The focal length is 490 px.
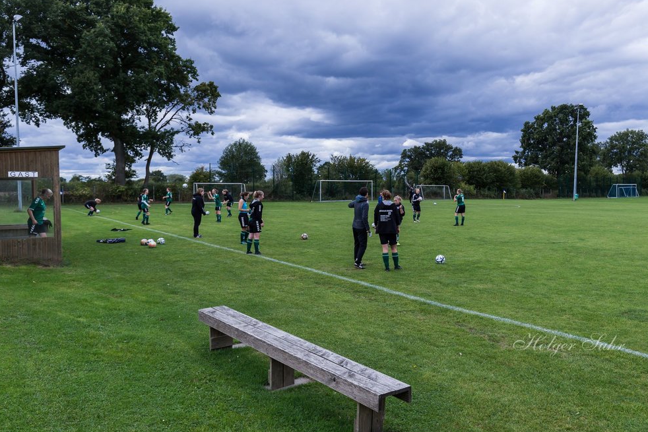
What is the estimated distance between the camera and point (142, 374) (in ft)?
16.8

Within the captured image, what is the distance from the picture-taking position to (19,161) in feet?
36.8

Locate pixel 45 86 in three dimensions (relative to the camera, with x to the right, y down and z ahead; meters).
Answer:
(-22.86, -10.73, 41.60)

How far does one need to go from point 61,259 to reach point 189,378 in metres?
8.17

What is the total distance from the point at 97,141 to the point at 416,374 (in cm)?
4835

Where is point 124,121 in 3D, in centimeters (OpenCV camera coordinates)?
(-1793, -861, 4524)

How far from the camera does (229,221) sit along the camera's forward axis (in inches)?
964

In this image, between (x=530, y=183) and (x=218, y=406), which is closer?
(x=218, y=406)

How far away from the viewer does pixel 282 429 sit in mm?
4032

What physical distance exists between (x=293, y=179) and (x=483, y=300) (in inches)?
1592

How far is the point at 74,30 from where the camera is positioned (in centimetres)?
4290

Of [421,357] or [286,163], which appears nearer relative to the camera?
[421,357]

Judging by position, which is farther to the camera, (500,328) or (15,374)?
(500,328)

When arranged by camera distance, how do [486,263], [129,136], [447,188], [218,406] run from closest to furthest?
[218,406], [486,263], [129,136], [447,188]

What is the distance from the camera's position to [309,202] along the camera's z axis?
46.3 meters

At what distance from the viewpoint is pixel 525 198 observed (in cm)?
6624

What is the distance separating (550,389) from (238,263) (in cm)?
854

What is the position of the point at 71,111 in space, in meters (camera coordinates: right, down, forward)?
(-20.88, -8.69, 41.90)

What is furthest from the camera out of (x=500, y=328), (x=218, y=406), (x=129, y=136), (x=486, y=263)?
(x=129, y=136)

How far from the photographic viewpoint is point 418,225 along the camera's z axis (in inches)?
868

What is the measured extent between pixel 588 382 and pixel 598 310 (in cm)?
296

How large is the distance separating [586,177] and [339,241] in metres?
68.6

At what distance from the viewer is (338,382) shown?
390 cm
